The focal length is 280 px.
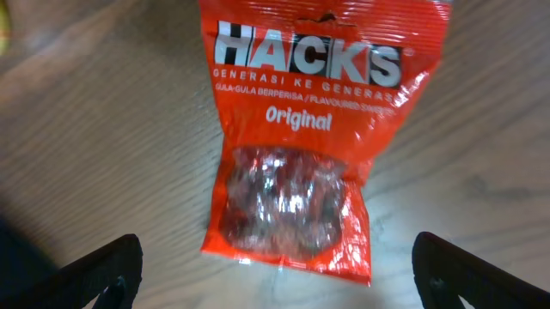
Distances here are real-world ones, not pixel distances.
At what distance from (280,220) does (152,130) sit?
0.312 feet

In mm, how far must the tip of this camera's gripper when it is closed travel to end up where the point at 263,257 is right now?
83

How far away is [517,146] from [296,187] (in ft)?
0.442

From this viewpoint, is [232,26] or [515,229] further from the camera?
[515,229]

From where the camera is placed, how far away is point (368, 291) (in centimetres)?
21.4

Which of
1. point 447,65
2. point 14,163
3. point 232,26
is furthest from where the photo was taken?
point 14,163

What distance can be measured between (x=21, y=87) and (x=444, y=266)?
227 mm

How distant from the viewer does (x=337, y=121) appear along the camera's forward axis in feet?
0.435

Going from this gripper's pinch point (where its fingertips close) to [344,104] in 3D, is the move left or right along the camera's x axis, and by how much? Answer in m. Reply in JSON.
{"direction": "right", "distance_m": 0.034}

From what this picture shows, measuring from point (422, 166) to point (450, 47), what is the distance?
69 millimetres

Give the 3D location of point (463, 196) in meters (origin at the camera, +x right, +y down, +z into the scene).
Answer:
(0.123, 0.028, 0.178)

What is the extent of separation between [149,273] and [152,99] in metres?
0.139

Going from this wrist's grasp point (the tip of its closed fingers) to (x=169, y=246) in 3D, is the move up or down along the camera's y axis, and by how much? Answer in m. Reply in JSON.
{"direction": "down", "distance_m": 0.035}

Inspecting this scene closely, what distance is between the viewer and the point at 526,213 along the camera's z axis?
18.0 cm

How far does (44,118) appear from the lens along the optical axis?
0.172 m

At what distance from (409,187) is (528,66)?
0.089 m

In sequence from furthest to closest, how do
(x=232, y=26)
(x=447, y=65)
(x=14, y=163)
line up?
1. (x=14, y=163)
2. (x=447, y=65)
3. (x=232, y=26)

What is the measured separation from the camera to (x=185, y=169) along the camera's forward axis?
181 millimetres

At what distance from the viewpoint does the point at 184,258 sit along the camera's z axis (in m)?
0.210

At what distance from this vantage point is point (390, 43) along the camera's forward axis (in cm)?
12.9

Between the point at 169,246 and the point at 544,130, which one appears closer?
the point at 544,130

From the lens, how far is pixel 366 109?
13.1 centimetres

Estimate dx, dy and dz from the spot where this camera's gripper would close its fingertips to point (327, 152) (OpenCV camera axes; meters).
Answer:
(0.028, -0.035, 0.044)

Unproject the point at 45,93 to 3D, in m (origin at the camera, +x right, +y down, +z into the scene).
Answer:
(-0.137, -0.036, 0.166)

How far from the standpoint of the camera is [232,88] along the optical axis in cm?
13.4

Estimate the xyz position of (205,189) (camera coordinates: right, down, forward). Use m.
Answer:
(-0.044, 0.024, 0.186)
